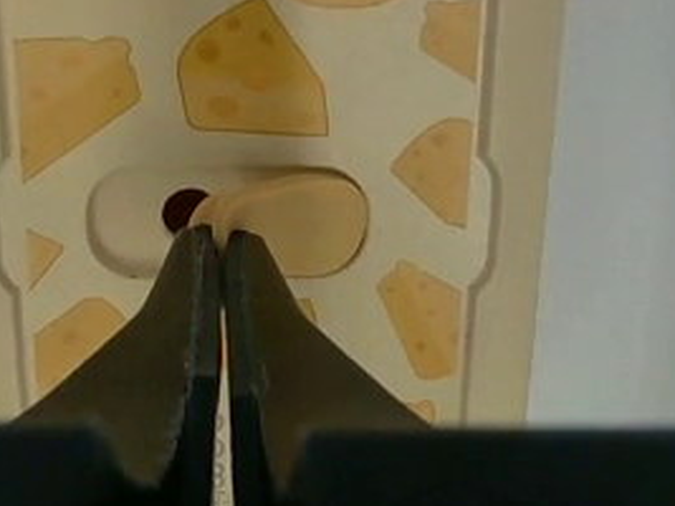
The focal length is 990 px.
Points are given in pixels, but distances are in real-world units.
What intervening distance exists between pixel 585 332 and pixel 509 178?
0.109m

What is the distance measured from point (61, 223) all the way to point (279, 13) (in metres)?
0.047

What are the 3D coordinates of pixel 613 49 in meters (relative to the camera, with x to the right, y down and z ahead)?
(0.066, -0.049, 0.241)

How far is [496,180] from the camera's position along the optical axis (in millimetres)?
161

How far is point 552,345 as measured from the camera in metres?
0.259

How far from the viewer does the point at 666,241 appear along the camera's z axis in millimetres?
259

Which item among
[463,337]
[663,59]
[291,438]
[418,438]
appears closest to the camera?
[418,438]

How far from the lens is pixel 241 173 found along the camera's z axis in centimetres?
15.4

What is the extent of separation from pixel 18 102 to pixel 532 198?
0.271ft

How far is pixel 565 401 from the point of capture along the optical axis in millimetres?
264

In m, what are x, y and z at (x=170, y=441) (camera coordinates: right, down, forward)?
(-0.013, 0.014, 0.075)

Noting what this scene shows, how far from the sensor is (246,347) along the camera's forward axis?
0.329ft

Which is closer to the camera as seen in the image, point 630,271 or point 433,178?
point 433,178

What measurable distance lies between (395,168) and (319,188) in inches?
0.50

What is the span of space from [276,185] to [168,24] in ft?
0.098

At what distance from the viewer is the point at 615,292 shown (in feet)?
0.851

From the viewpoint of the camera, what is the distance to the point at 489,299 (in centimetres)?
16.7

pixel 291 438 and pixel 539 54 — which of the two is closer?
pixel 291 438

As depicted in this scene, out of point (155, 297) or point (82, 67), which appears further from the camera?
point (82, 67)

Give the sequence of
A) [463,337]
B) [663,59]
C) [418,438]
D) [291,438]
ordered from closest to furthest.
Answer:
[418,438], [291,438], [463,337], [663,59]

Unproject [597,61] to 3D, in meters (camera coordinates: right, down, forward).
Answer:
(0.062, -0.046, 0.241)

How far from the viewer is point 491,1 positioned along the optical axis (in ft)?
0.495

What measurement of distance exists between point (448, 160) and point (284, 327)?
61 millimetres
